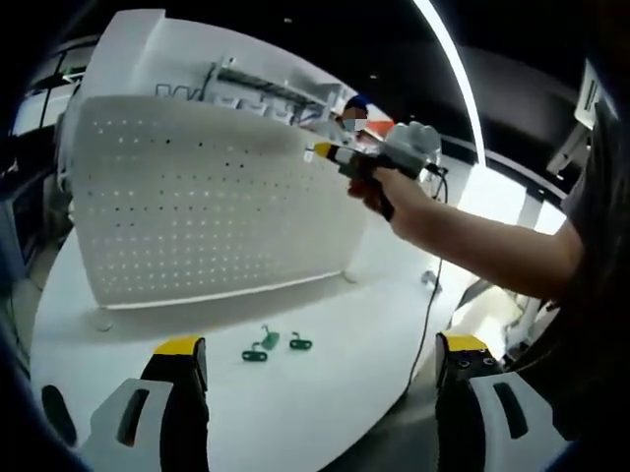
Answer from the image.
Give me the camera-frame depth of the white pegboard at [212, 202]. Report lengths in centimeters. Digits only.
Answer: 31.1
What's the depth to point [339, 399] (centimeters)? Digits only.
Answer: 27.7
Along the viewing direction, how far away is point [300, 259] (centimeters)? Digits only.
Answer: 52.5
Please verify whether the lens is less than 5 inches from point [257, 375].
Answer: No
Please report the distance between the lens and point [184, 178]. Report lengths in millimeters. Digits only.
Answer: 261
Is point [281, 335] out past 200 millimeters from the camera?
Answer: Yes
